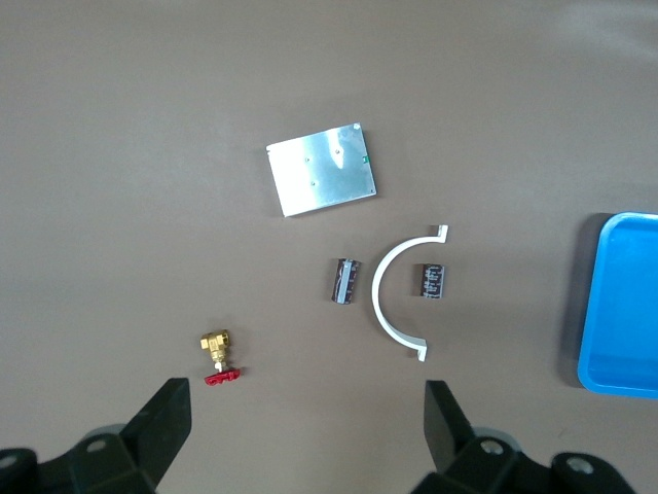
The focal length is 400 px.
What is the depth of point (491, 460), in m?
0.099
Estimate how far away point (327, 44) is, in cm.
56.1
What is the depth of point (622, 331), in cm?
59.1
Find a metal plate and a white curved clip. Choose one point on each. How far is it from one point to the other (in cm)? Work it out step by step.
Metal plate: at (321, 170), depth ≈ 54.2 cm
White curved clip: at (412, 342), depth ≈ 57.9 cm
Difference in the image plane ≈ 27.5 cm
Depth difference = 57.9 − 54.2 = 3.7 cm
Distance = √(difference in the image plane² + depth difference²) = √(27.5² + 3.7²) = 27.7 cm
